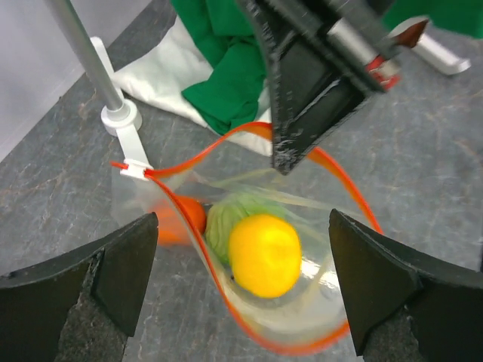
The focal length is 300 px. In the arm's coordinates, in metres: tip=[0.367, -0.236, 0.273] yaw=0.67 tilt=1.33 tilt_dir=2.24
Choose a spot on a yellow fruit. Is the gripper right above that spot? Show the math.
Yellow fruit: at (264, 254)
Spot straight below the gripper: (246, 261)
Error right in the picture: about 0.015 m
Error up in the picture: about 0.005 m
Picture right, in the arm's axes = (cos(yaw), sin(yaw)) = (cos(0.67), sin(0.67)) = (0.784, 0.621)
Picture up, in the arm's axes = (-sin(yaw), cos(yaw)) = (-0.621, 0.784)
Move = error right * picture right + error up * picture up = 0.015 * (0.784, 0.621) + 0.005 * (-0.621, 0.784) = (0.009, 0.013) m
Target = tip + move = (0.367, -0.236) + (0.009, 0.013) = (0.376, -0.223) m
Length of the move = sqrt(0.009^2 + 0.013^2) = 0.016 m
Lined up (within 0.02 m)? 0.016 < 0.02, so yes
